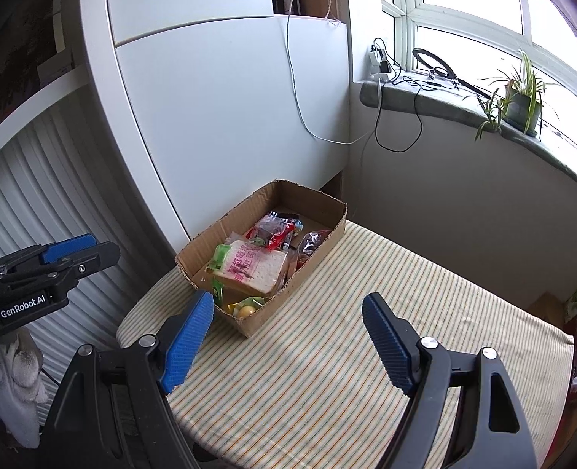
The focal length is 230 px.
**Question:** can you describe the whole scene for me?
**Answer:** a table with a striped surface stands by a white cabinet and a window, with an open cardboard box of packaged items on it. a potted plant and some black cables sit on the windowsill. black gripper parts with blue pads show at the left and bottom of the view.

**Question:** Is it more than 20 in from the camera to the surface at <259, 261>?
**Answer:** No.

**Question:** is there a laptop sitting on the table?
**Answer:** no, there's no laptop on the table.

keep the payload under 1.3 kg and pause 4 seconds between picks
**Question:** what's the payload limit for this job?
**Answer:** under 1.3 kg

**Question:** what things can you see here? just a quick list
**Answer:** open box of packaged items, striped table, potted plant, cables, windowsill, white cabinet, gripper

